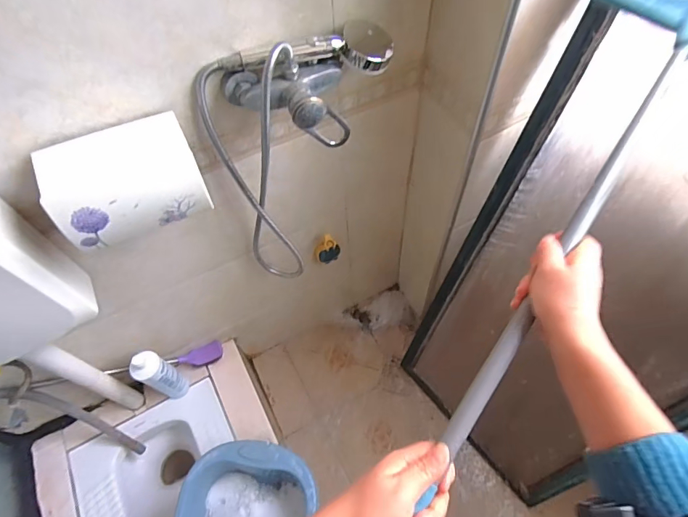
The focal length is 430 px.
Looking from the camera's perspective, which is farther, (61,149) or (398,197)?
(398,197)

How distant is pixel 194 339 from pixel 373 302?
67.4cm

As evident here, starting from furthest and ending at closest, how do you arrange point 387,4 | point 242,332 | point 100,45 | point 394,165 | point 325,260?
point 242,332, point 325,260, point 394,165, point 387,4, point 100,45

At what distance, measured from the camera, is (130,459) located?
1.273 meters

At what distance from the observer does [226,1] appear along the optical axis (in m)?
0.587

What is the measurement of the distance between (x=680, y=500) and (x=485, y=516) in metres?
1.126

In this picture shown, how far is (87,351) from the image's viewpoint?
1133 millimetres

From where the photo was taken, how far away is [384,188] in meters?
1.158

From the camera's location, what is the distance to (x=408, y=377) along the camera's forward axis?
1469 millimetres

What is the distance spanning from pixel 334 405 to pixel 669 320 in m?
1.033

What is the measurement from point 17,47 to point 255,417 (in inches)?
40.22

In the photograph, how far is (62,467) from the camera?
121.4 cm

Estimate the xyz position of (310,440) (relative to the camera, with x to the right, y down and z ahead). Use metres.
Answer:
(-0.110, 0.609, 1.429)

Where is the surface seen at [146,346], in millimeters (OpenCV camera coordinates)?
(-566, 253, 1227)

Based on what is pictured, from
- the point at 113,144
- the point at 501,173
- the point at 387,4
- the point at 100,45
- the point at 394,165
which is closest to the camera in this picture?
the point at 100,45

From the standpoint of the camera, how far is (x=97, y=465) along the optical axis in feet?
3.994

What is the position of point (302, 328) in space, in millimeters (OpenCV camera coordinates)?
(-152, 257, 1562)

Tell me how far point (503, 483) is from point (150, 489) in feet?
3.473

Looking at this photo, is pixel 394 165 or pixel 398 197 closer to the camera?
pixel 394 165

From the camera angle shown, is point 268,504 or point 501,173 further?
point 268,504

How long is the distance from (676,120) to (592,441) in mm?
538

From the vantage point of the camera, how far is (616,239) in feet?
2.491

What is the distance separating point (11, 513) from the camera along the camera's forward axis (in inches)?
43.92
